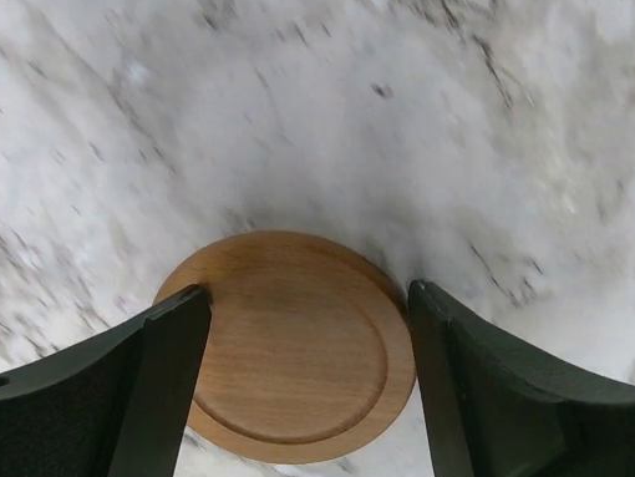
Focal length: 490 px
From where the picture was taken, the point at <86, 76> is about 0.13 m away.
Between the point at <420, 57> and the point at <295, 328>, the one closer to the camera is the point at <420, 57>.
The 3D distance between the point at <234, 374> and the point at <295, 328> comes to 0.03 m.
